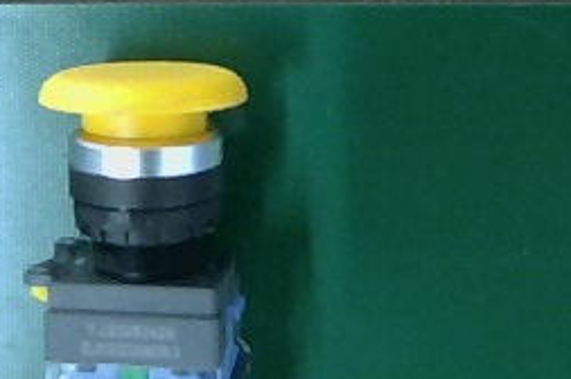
the yellow button at pixel (143, 104) z distance from camera ... 208 millimetres.
the yellow button at pixel (143, 104) longest dimension ... 42 millimetres.
